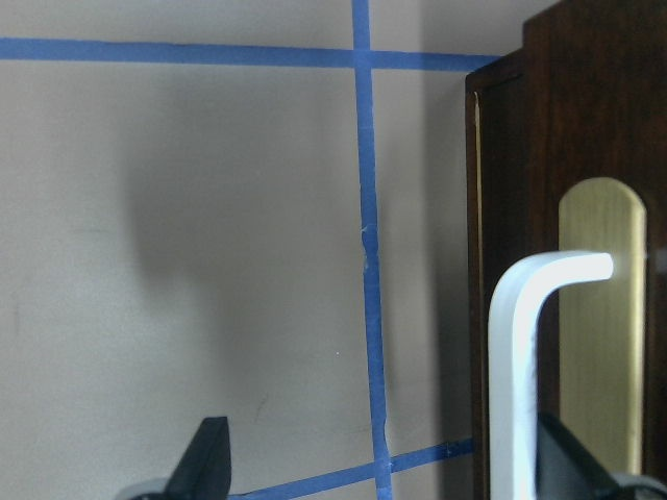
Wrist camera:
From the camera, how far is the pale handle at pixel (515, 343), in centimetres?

14.6cm

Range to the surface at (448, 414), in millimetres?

326mm

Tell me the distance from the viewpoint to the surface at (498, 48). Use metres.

0.300m

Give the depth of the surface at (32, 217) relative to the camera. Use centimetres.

23.8cm

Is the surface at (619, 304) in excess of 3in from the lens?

yes

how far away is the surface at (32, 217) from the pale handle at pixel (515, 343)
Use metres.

0.228m

